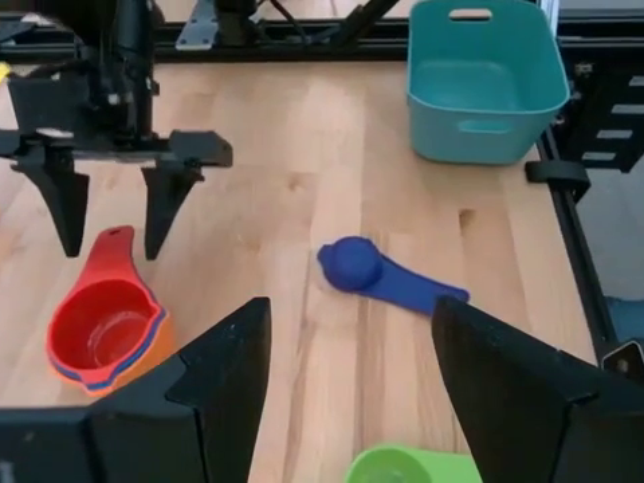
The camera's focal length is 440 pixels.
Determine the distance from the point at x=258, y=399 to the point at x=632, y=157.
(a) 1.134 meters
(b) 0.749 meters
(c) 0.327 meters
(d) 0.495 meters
(b) 0.749 meters
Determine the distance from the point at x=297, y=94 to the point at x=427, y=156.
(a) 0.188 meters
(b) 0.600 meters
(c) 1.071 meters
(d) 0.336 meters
(a) 0.188 meters
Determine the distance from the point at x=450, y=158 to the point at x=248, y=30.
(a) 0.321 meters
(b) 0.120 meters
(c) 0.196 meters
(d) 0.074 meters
(a) 0.321 meters
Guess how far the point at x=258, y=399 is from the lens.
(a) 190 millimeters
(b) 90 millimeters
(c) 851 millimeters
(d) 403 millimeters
(b) 90 millimeters
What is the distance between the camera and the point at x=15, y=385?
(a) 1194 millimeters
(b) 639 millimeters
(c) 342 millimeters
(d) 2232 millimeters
(c) 342 millimeters
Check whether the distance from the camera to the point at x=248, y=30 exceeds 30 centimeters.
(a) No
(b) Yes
(b) Yes
